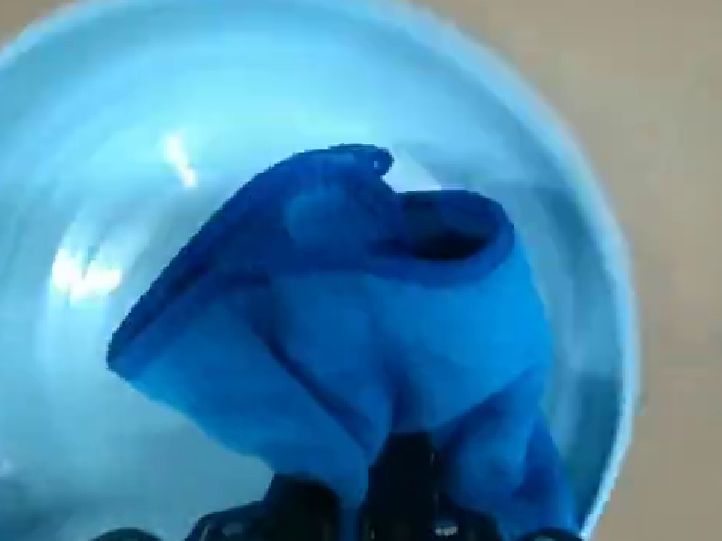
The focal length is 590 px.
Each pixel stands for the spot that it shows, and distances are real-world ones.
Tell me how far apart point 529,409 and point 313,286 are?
58 mm

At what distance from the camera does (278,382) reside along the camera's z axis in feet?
0.416

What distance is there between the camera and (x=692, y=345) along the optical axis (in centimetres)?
17.2

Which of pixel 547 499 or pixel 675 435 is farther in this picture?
pixel 675 435

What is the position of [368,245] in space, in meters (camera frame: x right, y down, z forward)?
(0.002, -0.006, 0.138)

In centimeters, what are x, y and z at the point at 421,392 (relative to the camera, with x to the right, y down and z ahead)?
(1.4, 2.8, 13.3)

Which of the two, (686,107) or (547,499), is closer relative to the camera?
(547,499)

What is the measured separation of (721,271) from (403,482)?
120mm

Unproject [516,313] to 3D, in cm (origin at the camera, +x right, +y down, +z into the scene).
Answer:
(3.5, 1.0, 13.2)

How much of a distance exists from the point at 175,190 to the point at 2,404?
3.12 inches

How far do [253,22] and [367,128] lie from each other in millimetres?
39

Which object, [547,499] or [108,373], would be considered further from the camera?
[108,373]

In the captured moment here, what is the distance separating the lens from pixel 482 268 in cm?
12.9

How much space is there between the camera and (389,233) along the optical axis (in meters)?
0.141

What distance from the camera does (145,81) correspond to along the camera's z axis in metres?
0.159

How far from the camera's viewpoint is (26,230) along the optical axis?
16.7 centimetres

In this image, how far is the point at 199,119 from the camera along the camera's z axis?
16.4 centimetres

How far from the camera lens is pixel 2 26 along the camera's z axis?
0.169 meters

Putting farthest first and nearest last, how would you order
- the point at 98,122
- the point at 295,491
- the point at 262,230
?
the point at 98,122 → the point at 262,230 → the point at 295,491

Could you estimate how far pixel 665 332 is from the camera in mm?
172

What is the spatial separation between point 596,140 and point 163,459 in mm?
159

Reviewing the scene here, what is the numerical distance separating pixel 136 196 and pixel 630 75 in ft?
0.471

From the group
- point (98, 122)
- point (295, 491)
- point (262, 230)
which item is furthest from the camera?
point (98, 122)
